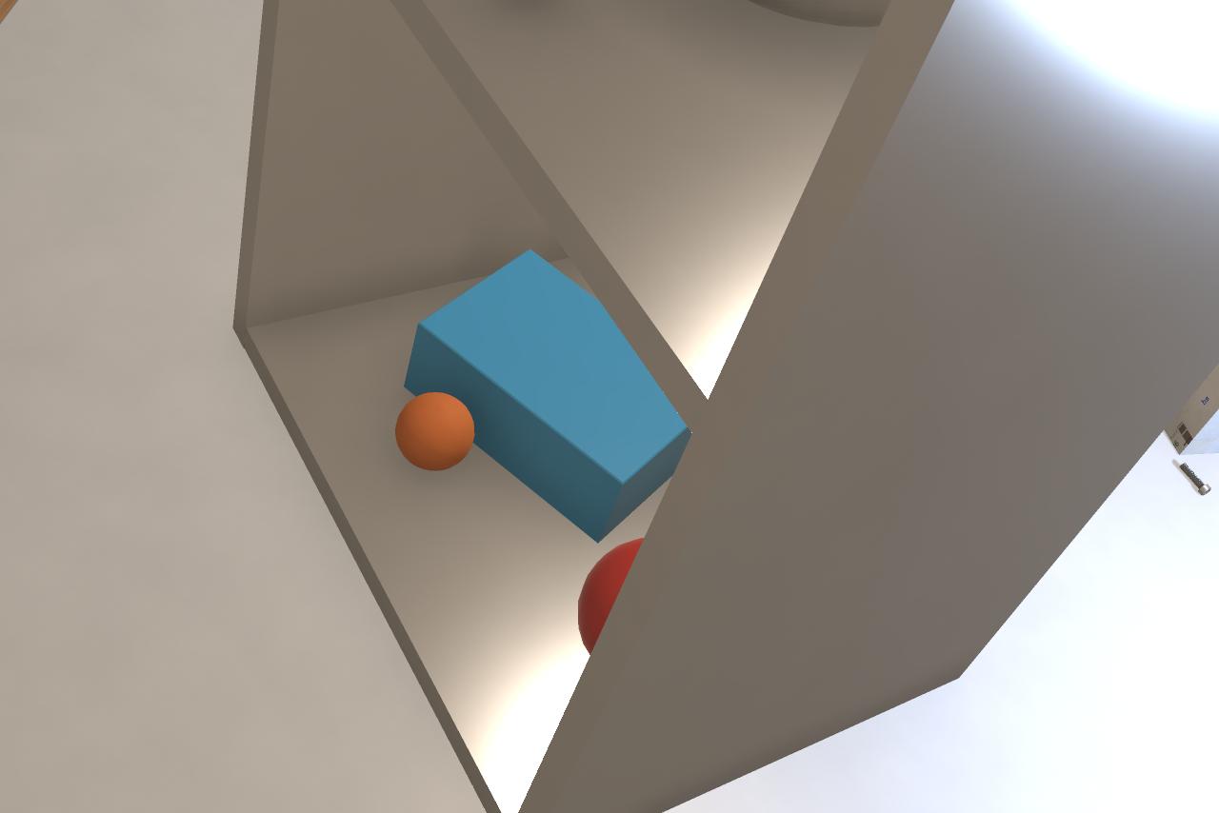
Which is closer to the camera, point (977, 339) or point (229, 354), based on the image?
point (977, 339)

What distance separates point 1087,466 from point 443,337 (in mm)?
343

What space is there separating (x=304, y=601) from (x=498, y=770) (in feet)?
0.453

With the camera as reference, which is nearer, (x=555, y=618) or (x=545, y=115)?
(x=545, y=115)

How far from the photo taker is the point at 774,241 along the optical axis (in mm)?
523

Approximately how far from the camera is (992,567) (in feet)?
2.301

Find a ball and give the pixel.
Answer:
[434,431]

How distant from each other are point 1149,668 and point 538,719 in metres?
0.382

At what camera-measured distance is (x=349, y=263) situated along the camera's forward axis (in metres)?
0.849

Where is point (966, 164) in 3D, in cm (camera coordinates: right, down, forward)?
(9.6, -6.5, 39.8)

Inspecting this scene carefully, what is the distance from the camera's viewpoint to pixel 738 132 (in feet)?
1.836

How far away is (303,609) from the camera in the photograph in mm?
756

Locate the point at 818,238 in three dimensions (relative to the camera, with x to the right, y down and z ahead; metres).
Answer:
(0.056, -0.045, 0.399)

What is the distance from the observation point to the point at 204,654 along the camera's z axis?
0.726 meters

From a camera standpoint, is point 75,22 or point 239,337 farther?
point 75,22

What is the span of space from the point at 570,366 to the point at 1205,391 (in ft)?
1.466

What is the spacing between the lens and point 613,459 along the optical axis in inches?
30.68

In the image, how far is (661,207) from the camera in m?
0.520
